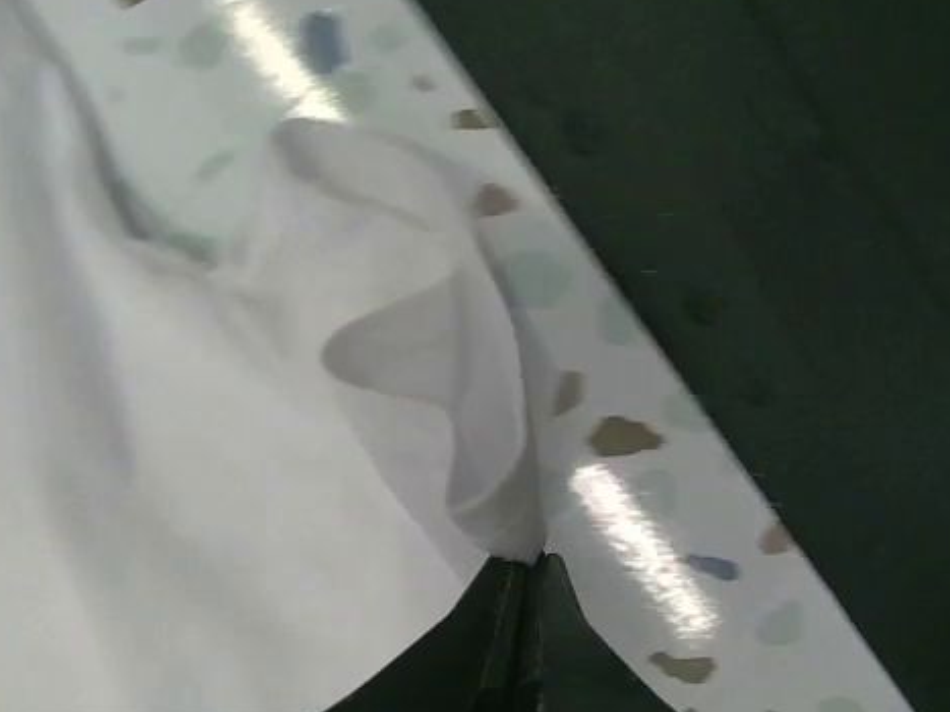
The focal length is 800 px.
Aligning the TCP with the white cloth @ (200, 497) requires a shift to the left.
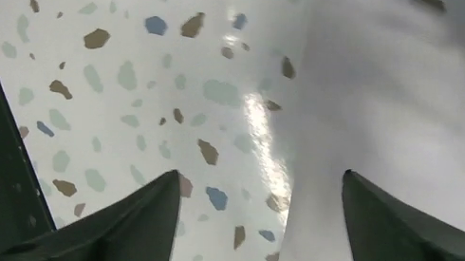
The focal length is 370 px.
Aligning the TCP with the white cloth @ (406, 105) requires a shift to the right.
